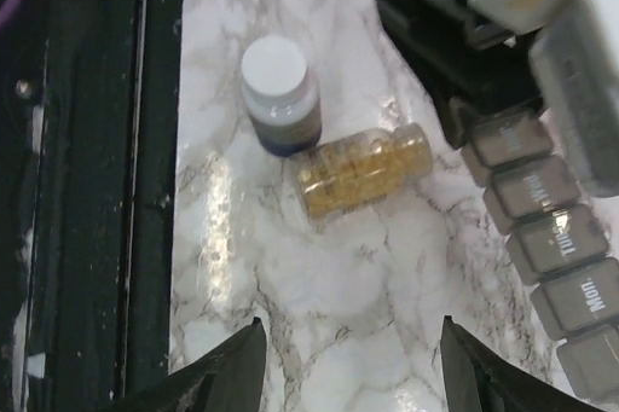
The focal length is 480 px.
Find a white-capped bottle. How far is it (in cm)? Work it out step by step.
Pixel: (281, 97)
Opposite edges: (247, 107), (315, 82)
Size in pixels = sqrt((315 - 247)**2 + (107 - 82)**2) = 72 px
Real size ~ 4.5 cm
Distance = focal length * real size / size in pixels = 480 * 4.5 / 72 = 30.0 cm
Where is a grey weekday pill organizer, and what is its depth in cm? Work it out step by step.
Pixel: (584, 299)
Opposite edges: (521, 278), (605, 238)
Size in pixels = sqrt((605 - 521)**2 + (278 - 238)**2) = 93 px
Real size ~ 4.3 cm
Distance = focal length * real size / size in pixels = 480 * 4.3 / 93 = 22.2 cm
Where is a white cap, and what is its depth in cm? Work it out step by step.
Pixel: (273, 67)
Opposite edges: (273, 35), (273, 103)
Size in pixels = 103 - 35 = 68 px
Real size ~ 4.2 cm
Distance = focal length * real size / size in pixels = 480 * 4.2 / 68 = 29.6 cm
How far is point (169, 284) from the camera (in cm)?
34.5
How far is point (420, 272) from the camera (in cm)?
35.5
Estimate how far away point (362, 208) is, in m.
0.36
